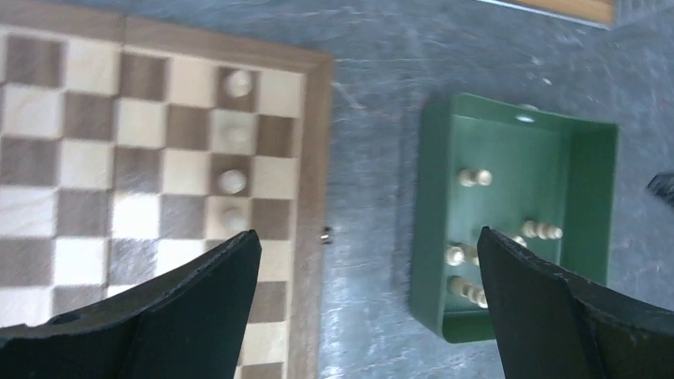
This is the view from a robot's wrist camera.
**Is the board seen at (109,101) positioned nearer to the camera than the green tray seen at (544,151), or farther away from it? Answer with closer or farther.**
closer

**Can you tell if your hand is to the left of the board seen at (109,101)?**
no

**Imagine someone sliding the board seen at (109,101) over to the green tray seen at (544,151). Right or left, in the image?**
right

